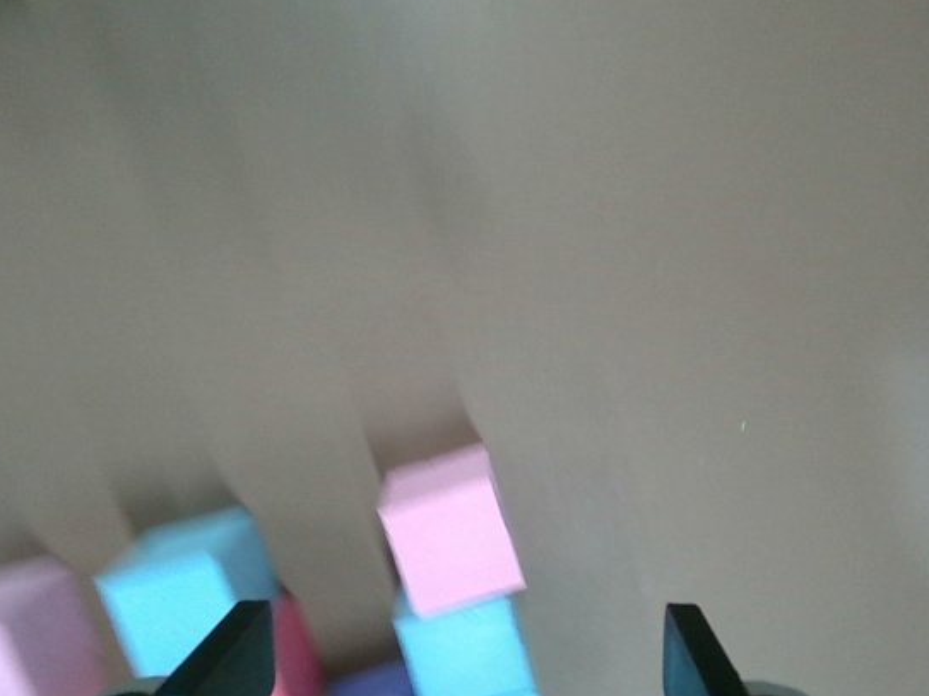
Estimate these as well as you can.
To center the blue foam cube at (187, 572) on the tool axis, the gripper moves 153 mm left and 44 mm down.
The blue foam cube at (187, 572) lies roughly 229 mm from the fingertips.
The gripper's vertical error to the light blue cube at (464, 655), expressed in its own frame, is 96 mm down.
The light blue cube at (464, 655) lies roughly 206 mm from the fingertips.
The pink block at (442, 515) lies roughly 170 mm from the fingertips.
